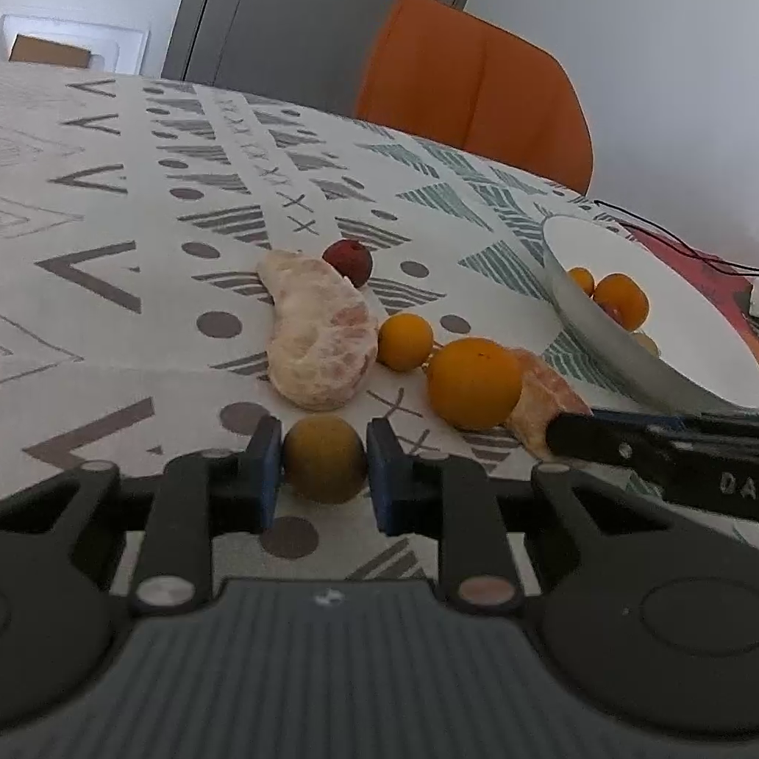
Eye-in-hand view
| the small orange fruit at (x=473, y=376) measured width (millimeters) | 35 |
| camera range to the white plate at (x=706, y=369) (millimeters) | 313 |
| distance camera to the red fruit at (x=346, y=257) (millimeters) | 254 |
| range to the small orange fruit at (x=473, y=376) (millimeters) | 192 |
